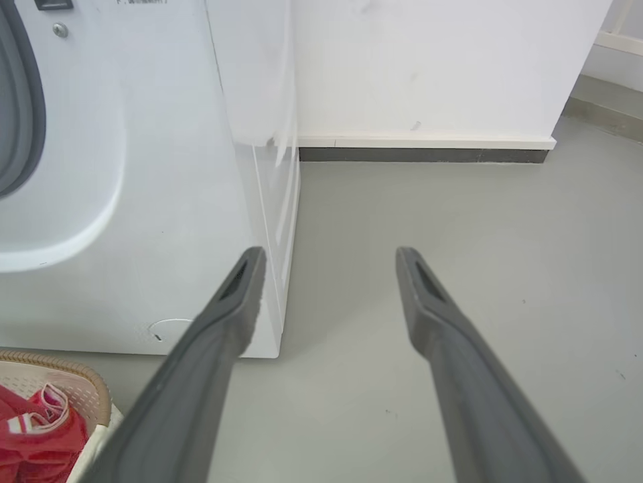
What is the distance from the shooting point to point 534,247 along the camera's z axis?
2.228 feet

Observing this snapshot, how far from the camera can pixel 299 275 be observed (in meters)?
0.642

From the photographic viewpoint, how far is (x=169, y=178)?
0.860ft

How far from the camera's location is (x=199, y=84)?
0.209 m

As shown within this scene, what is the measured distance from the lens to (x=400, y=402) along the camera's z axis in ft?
1.547

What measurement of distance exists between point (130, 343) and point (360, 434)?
0.347 metres

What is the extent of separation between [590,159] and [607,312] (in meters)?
0.560

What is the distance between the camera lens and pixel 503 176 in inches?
33.73

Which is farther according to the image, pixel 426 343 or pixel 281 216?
pixel 281 216

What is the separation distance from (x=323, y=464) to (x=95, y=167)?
0.424 metres

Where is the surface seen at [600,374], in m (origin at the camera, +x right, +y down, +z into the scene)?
(0.429, 0.205, 0.489)

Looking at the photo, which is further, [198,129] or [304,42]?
[304,42]

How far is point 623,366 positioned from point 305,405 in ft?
1.642

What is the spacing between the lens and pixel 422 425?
0.449 meters

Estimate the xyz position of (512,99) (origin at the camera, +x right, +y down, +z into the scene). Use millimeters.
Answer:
(460, -343, 780)

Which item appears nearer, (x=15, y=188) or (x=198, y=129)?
(x=198, y=129)

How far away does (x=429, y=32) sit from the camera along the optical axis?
69.1cm

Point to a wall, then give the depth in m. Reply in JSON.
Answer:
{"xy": [420, 66], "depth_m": 0.738}
